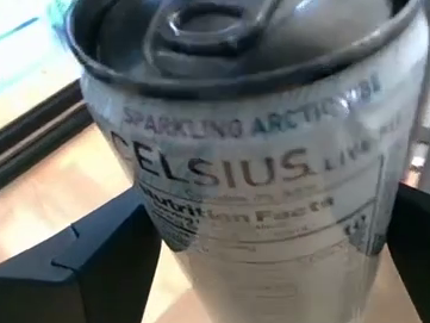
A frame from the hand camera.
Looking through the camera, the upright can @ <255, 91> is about 1.9 in away.
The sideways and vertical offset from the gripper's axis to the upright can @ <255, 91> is 0.4 in left and 1.7 in up.
